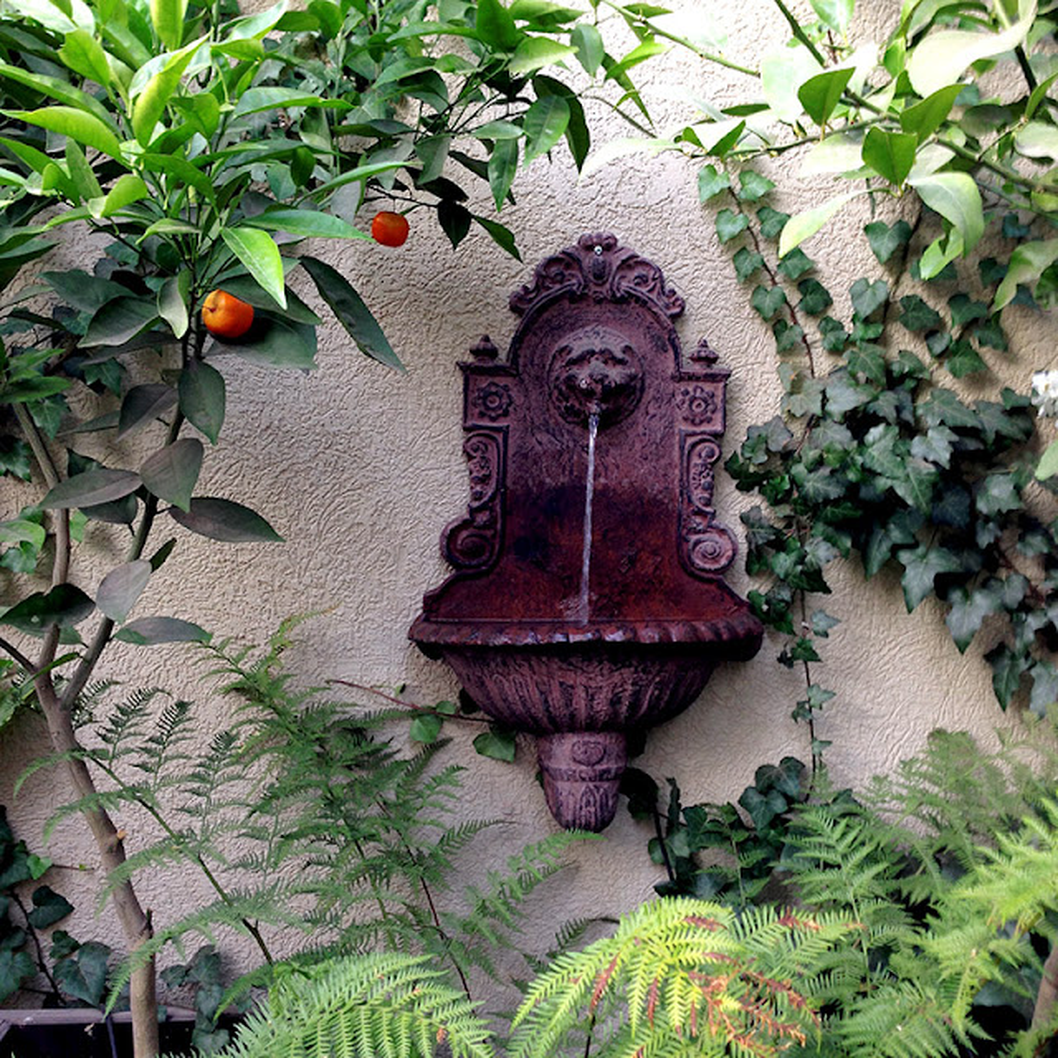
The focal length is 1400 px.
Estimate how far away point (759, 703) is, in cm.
168.8
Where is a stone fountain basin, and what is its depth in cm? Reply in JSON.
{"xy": [587, 688], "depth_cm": 152.0}
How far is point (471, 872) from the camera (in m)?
1.668
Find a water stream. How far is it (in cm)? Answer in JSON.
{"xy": [587, 523], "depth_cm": 166.9}
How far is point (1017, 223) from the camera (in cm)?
163.4
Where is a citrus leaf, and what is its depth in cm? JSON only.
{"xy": [351, 313], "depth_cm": 135.1}
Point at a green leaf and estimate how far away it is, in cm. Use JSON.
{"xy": [306, 223], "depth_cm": 119.3}
